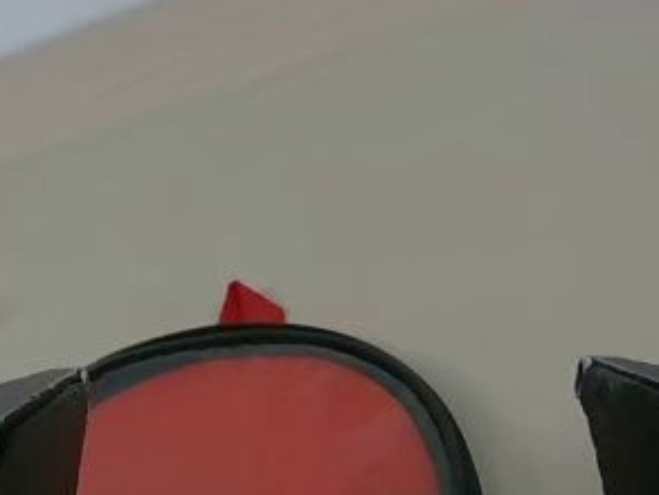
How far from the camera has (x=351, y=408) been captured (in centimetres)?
22.6

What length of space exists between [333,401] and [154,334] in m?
0.095

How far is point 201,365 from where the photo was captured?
10.06 inches

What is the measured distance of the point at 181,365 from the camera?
25.8cm

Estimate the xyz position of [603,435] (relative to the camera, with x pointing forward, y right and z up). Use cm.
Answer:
(9.9, 3.0, -2.1)

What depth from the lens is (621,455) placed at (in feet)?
0.310

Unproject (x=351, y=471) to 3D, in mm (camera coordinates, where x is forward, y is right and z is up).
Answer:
(210, 5, -53)

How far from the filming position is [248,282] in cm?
30.7

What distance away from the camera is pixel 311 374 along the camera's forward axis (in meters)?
0.239

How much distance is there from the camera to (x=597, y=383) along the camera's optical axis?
0.332ft

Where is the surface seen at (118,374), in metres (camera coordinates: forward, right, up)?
(0.265, -0.065, -0.039)

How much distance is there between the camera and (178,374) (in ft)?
0.840

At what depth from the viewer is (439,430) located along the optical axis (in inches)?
8.33
